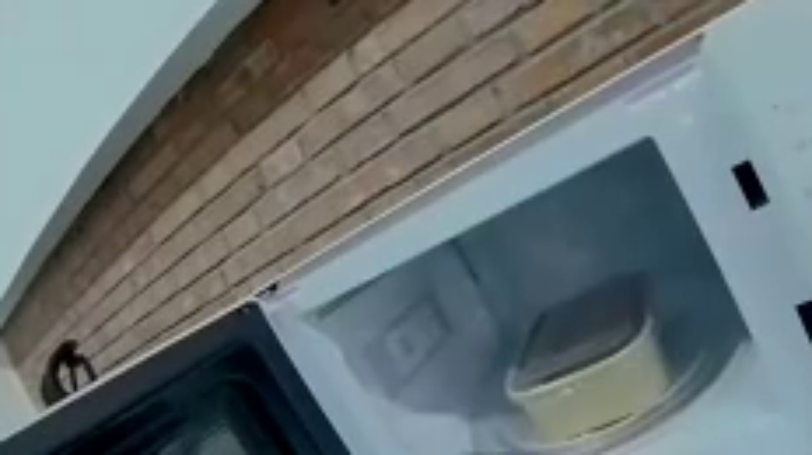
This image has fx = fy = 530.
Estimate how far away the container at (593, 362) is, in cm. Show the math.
Actual size ≈ 11.1 cm
Edge pixels: (509, 398), (659, 338)
Apparent size = √((659 - 509)² + (398 - 338)²) = 162 px
Depth = focal length × actual size / apparent size = 530 × 11.1 / 162 = 36.3 cm
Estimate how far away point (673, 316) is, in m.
0.433
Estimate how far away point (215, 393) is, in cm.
31.8
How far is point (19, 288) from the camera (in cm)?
135.9
